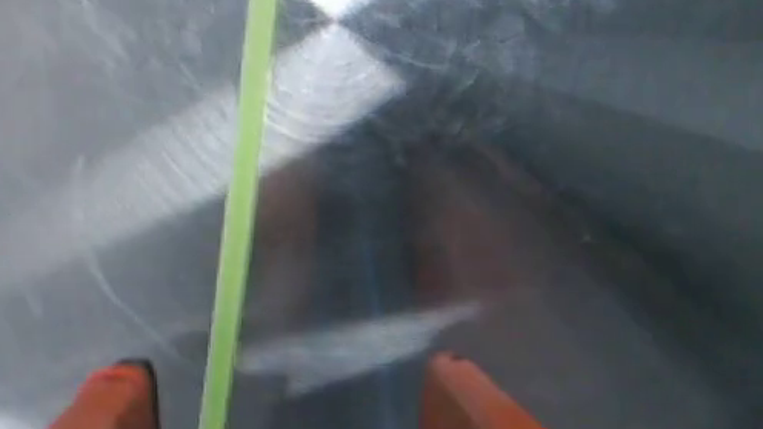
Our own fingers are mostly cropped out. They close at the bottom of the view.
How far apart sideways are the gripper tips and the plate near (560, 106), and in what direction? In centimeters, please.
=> Right by 5 cm
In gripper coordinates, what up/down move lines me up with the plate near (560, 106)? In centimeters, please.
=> Up by 4 cm
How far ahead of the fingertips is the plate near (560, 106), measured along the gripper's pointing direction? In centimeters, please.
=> 3 cm
